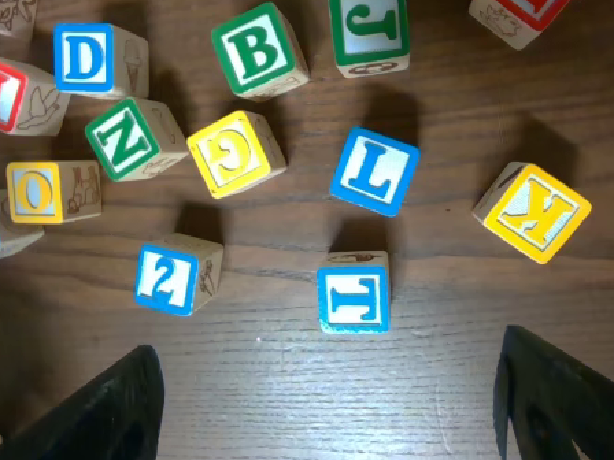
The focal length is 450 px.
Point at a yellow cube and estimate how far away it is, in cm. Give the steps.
Pixel: (235, 151)
Endpoints: (200, 169), (272, 135)
Span in pixels = sqrt((272 - 200)**2 + (169 - 135)**2) = 80 px
True span ~ 3.6 cm
Depth = focal length * true span / span in pixels = 450 * 3.6 / 80 = 20.2 cm
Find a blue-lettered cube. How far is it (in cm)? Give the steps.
Pixel: (378, 162)
Endpoints: (340, 159), (409, 184)
Span in pixels = sqrt((409 - 340)**2 + (184 - 159)**2) = 73 px
True span ~ 3.0 cm
Depth = focal length * true span / span in pixels = 450 * 3.0 / 73 = 18.5 cm
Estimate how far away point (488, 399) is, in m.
0.217
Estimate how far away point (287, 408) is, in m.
0.237
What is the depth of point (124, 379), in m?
0.079
